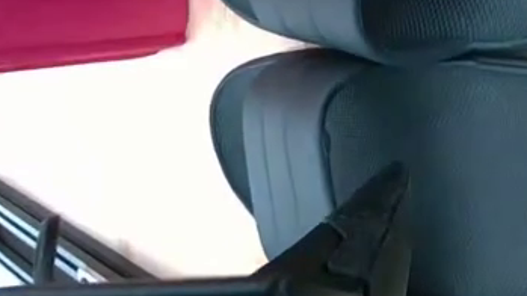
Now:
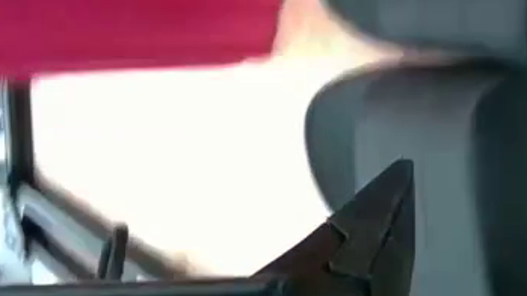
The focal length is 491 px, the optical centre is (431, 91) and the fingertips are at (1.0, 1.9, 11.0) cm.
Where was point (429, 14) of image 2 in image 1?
[286, 5]
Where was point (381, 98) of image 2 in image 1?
[264, 86]
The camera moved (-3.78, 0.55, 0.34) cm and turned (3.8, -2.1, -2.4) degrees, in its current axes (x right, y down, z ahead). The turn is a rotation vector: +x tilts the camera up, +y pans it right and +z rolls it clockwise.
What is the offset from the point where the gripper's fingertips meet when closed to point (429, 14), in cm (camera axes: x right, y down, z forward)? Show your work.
Match in image 1: (286, 5)
Lens distortion: small
Without the rotation = (286, 5) rotated by (-3.8, 2.1, 2.4) degrees = (310, 33)
Disparity in x = 310 - 429 = -119 px
Pixels from centre = 310 - 431 = -121 px
Depth = (focal length * move right - pixels from centre * move ahead) / disparity = (491 * (-3.78) - (-121) * 0.34) / (-119) = (-1855.98 - (-41.14)) / (-119) = -1814.84 / (-119) = 15.3 cm
Right of the camera = (x - centre x) * depth / focal length = (429 - 431) * 15.3 / 491 = -0.1 cm
Down from the camera = (y - centre y) * depth / focal length = (14 - 91) * 15.3 / 491 = -2.4 cm
Offset = (right, down, depth) - fingertips = (-0.1, -2.4, 15.3) - (1.0, 1.9, 11.0) = (-1.1, -4.3, 4.3) cm
Would the fingertips close on that exact spot? no
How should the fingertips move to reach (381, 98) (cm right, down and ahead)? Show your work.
Match in image 1: (264, 86)
Lens distortion: small
Without the rotation = (264, 86) rotated by (-3.8, 2.1, 2.4) degrees = (283, 112)
Disparity in x = 283 - 381 = -98 px
Pixels from centre = 283 - 431 = -148 px
Depth = (focal length * move right - pixels from centre * move ahead) / disparity = (491 * (-3.78) - (-148) * 0.34) / (-98) = (-1855.98 - (-50.32)) / (-98) = -1805.66 / (-98) = 18.4 cm
Right of the camera = (x - centre x) * depth / focal length = (381 - 431) * 18.4 / 491 = -1.9 cm
Down from the camera = (y - centre y) * depth / focal length = (98 - 91) * 18.4 / 491 = 0.3 cm
Offset = (right, down, depth) - fingertips = (-1.9, 0.3, 18.4) - (1.0, 1.9, 11.0) = (-2.9, -1.6, 7.4) cm
Would the fingertips close on that exact spot? no
